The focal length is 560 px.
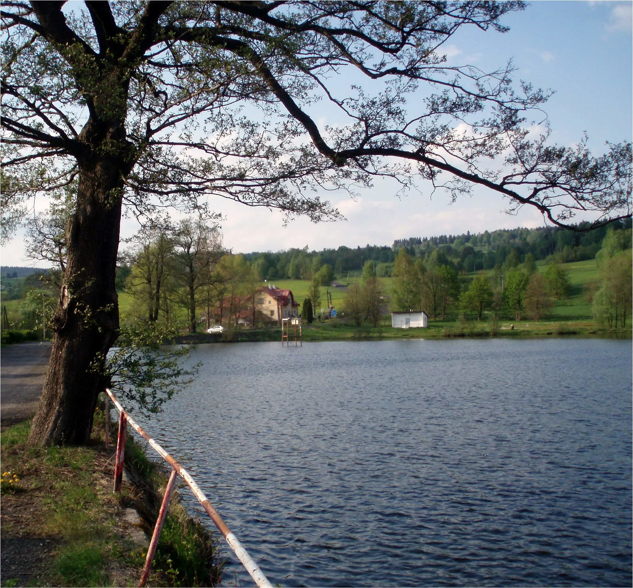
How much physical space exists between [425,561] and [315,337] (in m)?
58.1

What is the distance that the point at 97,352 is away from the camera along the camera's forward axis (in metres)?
8.00

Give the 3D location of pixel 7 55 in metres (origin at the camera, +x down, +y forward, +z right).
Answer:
(-2.86, 6.74, -3.70)

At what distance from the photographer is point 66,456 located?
24.2ft

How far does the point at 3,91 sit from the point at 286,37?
3.52 meters

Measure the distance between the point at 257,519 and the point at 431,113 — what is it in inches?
260

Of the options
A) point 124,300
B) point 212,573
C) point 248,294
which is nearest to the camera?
point 212,573

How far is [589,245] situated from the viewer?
24.1 ft

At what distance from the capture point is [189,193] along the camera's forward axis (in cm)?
775

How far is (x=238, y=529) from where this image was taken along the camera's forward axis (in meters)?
8.57

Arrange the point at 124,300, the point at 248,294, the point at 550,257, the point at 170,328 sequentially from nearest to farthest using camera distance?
the point at 170,328
the point at 124,300
the point at 248,294
the point at 550,257

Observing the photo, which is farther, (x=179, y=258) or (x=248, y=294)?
(x=248, y=294)

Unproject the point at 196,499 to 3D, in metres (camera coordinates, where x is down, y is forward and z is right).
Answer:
(3.69, 10.09, -2.15)

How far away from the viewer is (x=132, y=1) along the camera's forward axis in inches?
313

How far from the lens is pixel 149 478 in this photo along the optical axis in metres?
8.77

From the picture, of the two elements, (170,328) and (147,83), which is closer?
(147,83)

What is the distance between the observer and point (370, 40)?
288 inches

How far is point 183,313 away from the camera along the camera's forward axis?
12047 mm

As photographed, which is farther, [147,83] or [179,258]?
[179,258]

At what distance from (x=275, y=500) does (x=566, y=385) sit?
17.4 m

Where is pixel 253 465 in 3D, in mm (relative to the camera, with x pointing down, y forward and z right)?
(3621, 11844, -1326)

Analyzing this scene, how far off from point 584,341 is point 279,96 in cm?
4886

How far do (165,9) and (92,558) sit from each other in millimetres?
6562
